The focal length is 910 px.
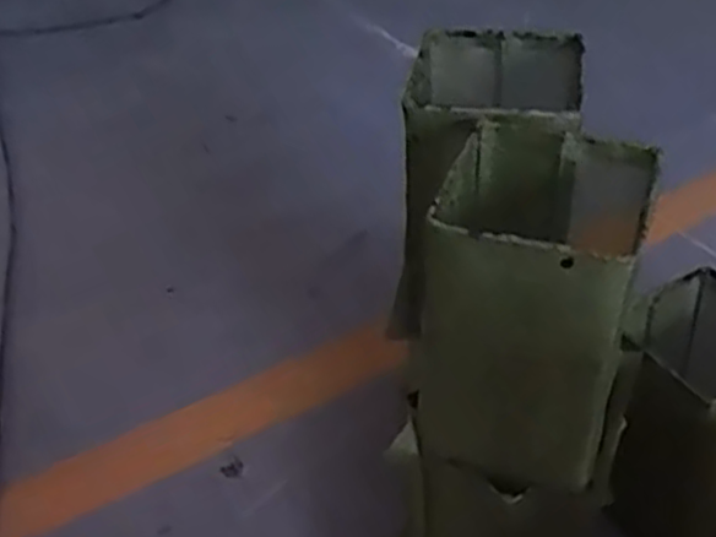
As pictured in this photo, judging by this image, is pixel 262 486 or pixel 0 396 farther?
pixel 0 396

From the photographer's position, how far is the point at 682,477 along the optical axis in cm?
85.5

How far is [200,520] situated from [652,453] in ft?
1.637

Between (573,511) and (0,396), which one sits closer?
(573,511)

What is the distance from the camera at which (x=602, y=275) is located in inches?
22.62

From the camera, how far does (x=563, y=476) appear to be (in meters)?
0.713

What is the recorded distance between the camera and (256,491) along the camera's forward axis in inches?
41.88

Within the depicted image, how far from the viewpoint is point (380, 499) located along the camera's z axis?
102.6 cm

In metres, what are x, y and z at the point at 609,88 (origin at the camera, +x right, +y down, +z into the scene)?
(0.449, -0.320, 1.626)

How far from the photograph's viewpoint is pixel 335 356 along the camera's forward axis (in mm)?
1177

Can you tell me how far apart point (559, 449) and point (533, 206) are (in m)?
0.202

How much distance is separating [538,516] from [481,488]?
5.1cm

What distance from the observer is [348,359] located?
1.171 metres

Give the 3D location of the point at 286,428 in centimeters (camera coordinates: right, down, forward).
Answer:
(-8.7, 19.5, 110.6)

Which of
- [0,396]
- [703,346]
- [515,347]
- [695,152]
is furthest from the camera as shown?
[695,152]

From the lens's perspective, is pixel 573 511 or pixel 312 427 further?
pixel 312 427

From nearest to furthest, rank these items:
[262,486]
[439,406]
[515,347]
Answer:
1. [515,347]
2. [439,406]
3. [262,486]

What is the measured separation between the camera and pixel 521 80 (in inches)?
33.54

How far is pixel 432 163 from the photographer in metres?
0.755

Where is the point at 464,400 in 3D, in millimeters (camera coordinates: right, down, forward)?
(81, 101, 699)

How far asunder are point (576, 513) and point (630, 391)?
5.33 inches

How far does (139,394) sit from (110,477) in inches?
14.45

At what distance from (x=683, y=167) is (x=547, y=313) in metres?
1.084
